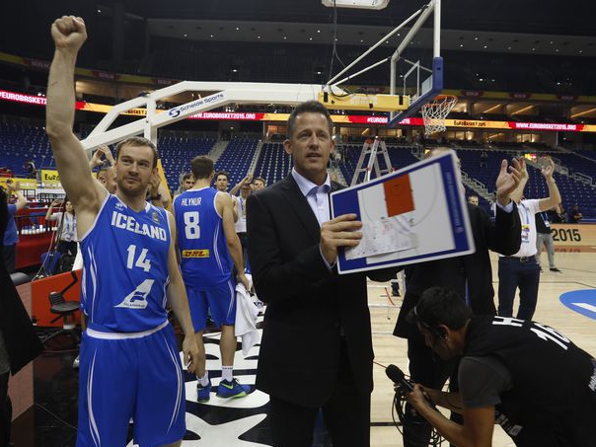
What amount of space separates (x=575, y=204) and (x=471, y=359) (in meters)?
22.5

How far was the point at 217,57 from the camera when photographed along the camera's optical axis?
30173mm

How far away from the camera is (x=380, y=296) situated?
22.8 ft

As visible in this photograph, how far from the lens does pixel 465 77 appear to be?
30188 millimetres

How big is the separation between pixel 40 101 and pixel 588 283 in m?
28.7

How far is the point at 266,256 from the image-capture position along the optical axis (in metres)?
1.40

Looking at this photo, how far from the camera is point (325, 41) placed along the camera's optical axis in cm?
3094

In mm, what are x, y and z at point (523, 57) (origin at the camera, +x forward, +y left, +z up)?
(32309, -19449, 14303)

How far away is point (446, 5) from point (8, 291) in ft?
102

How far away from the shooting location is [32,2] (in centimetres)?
2376

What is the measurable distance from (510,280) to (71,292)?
5.12 m

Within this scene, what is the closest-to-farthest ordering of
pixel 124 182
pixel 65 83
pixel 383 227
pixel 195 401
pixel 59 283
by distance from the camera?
pixel 383 227 → pixel 65 83 → pixel 124 182 → pixel 195 401 → pixel 59 283

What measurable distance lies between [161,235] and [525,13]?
33.4 meters

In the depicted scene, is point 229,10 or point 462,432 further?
point 229,10

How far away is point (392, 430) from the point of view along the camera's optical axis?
2.90m

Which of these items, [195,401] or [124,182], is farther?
[195,401]

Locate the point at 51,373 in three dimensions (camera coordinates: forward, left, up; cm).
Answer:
(383, 246, -150)

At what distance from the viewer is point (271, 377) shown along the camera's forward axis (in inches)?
55.2

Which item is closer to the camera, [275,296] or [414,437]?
[275,296]

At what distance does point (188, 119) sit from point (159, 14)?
7.53 m

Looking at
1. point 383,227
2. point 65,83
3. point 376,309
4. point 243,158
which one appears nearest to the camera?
point 383,227

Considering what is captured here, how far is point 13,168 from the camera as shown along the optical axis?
19.2 meters

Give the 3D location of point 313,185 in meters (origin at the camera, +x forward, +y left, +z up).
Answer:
(1.49, -0.06, 0.15)
